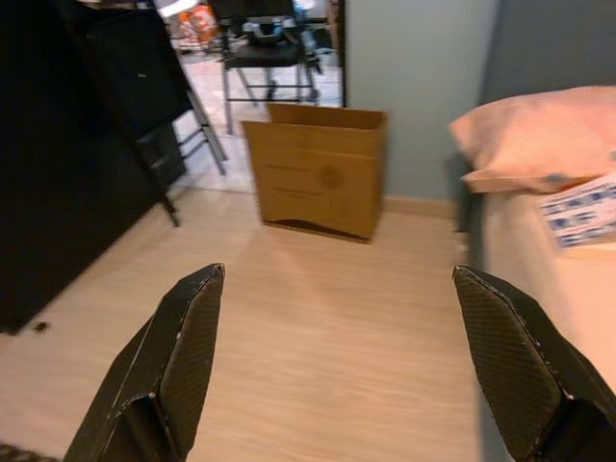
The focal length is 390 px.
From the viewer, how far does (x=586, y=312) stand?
0.54 meters

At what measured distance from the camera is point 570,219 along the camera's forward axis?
70.1 centimetres

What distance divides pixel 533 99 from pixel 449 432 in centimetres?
77.6

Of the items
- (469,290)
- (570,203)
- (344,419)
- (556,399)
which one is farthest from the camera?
(344,419)

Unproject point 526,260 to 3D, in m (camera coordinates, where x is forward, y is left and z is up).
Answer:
(0.704, -0.390, -0.056)

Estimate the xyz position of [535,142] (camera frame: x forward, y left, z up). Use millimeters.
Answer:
(820, -476, 179)

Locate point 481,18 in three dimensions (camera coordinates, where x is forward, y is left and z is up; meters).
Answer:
(1.035, -0.458, 0.552)

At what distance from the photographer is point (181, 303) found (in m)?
0.09

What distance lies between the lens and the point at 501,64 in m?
1.02

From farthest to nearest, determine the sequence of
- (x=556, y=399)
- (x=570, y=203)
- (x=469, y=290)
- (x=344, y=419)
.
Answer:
(x=344, y=419), (x=570, y=203), (x=469, y=290), (x=556, y=399)

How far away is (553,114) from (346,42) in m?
0.62

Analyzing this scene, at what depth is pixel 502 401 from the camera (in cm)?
8.5

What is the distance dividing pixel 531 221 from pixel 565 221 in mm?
62

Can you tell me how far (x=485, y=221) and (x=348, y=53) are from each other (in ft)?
2.11

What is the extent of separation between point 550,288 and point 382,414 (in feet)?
1.59

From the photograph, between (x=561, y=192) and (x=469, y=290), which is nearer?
(x=469, y=290)

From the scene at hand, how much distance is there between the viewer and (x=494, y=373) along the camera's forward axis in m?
0.09

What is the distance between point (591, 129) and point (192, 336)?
38.13 inches

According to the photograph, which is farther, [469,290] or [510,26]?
[510,26]

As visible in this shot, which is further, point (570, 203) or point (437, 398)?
point (437, 398)

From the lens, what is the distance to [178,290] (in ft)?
0.30

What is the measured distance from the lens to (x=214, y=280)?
0.334 ft

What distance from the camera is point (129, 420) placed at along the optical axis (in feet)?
0.21
